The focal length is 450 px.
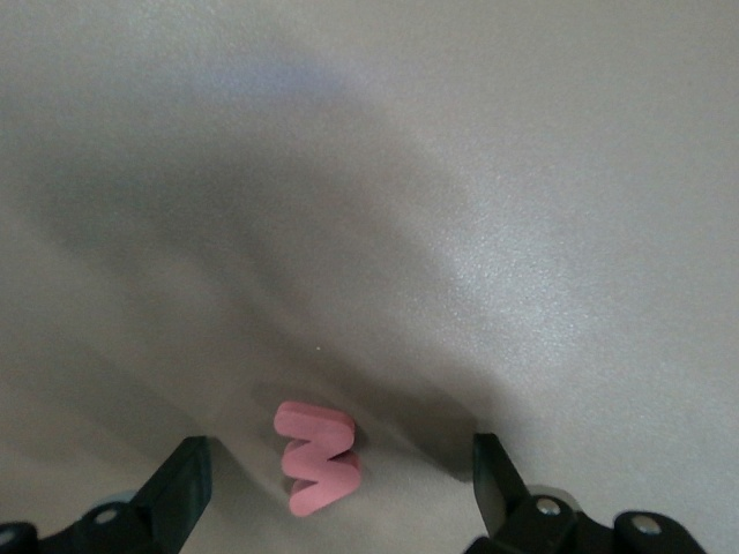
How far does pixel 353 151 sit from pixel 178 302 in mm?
72

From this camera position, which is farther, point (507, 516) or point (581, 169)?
point (581, 169)

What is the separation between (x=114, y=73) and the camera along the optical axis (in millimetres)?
130

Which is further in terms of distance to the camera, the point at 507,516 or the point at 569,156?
the point at 569,156

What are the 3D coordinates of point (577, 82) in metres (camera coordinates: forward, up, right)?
(0.132, 0.059, 0.061)

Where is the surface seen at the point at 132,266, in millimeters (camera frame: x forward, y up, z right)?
(137, 4, -74)

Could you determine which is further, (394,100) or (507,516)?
(394,100)

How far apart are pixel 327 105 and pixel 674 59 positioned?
104 mm

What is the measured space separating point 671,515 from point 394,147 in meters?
0.15

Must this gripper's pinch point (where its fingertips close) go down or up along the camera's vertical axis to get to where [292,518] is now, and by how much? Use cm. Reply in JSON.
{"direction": "down", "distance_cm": 2.1}

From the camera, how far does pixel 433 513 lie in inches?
5.86

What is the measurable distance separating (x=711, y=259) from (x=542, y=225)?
0.183ft

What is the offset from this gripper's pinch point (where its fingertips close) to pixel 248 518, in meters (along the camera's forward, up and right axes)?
(-0.015, -0.021, -0.030)

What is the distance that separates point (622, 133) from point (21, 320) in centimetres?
19.5

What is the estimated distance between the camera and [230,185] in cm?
13.4

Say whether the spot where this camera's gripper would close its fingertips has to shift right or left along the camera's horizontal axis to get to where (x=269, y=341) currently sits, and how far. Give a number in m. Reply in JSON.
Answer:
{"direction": "left", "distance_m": 0.021}

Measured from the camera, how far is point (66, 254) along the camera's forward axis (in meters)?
0.14

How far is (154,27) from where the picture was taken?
0.13 meters

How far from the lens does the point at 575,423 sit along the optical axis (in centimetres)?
14.6

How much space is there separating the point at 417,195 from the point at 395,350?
0.160 ft

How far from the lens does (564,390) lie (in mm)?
144

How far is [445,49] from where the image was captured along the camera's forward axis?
0.13 metres

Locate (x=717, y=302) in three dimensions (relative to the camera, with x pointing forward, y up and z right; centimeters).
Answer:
(14.1, -0.8, 11.0)

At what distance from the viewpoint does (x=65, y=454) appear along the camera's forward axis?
0.474 ft

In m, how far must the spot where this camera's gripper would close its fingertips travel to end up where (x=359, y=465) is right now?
0.02
